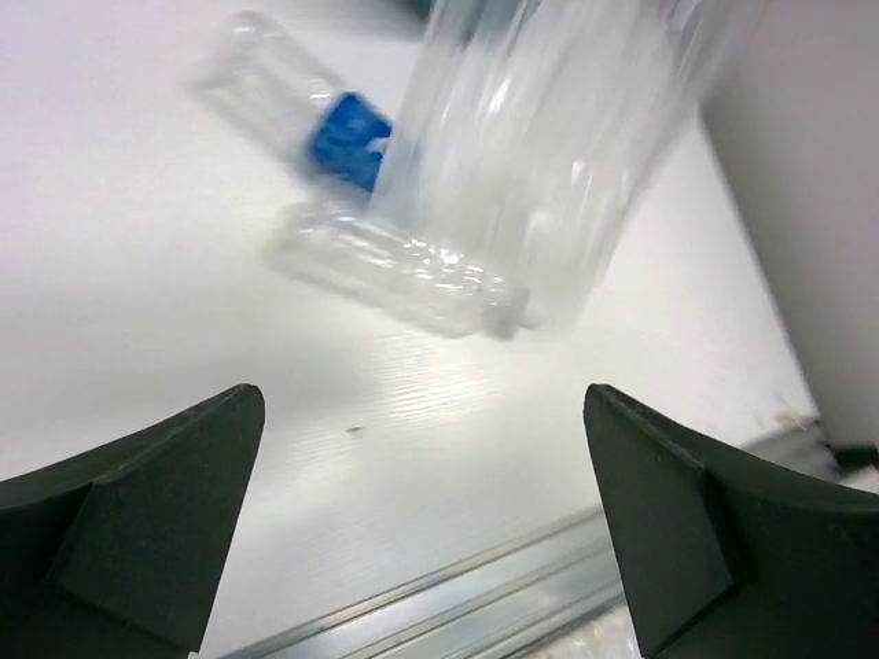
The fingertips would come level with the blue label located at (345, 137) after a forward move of two hundred ninety-seven millimetres.
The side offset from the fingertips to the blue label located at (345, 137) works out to sixty-nine millimetres to the left.
